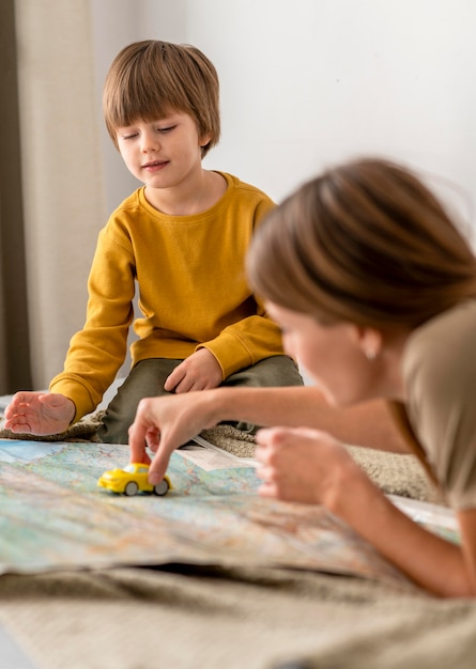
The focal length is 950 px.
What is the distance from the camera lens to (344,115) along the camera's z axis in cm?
226

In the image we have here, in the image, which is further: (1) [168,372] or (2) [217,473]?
(1) [168,372]

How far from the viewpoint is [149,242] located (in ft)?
6.06

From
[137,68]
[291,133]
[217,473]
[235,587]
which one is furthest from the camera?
[291,133]

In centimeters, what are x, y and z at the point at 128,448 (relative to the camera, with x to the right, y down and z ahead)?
(-19, 20, 164)

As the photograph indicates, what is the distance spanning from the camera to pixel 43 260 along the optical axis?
8.26 ft

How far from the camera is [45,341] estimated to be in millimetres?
2547

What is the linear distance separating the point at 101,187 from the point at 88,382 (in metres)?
0.98

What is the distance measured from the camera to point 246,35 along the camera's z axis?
249 centimetres

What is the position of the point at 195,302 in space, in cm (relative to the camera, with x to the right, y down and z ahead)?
(-8, -6, 182)

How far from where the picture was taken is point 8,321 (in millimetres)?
2621

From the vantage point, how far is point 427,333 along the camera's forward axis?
0.80 m

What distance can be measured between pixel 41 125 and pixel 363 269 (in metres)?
1.87

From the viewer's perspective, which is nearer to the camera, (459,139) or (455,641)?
(455,641)

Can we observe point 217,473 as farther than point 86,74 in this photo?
No

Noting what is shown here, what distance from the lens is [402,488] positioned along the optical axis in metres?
1.29

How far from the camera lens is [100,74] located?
276 centimetres

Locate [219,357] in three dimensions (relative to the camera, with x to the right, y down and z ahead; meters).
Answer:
(-0.03, 0.04, 1.68)

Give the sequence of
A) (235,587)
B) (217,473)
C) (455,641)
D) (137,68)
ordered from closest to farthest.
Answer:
(455,641) < (235,587) < (217,473) < (137,68)

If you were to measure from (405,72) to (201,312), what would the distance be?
75 cm

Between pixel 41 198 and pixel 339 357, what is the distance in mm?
1799

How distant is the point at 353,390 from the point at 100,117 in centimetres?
204

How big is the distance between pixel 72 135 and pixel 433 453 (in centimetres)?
194
